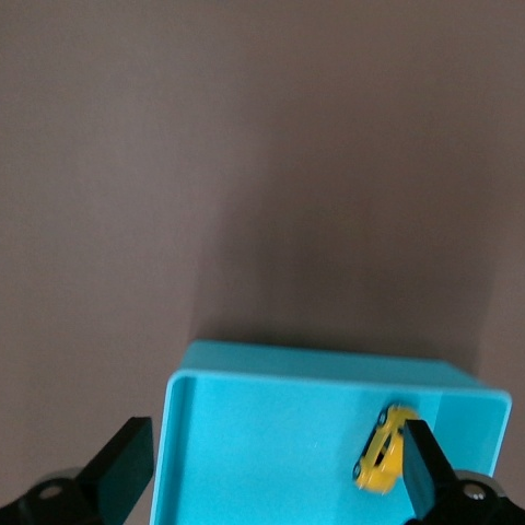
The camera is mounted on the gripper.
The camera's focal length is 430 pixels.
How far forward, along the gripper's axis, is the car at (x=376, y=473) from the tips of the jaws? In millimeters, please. approx. 260 millimeters
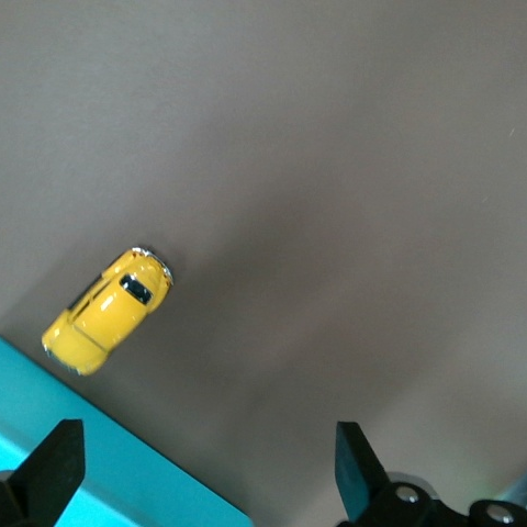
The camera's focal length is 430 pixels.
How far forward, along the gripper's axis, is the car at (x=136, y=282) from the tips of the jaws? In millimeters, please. approx. 121 millimeters
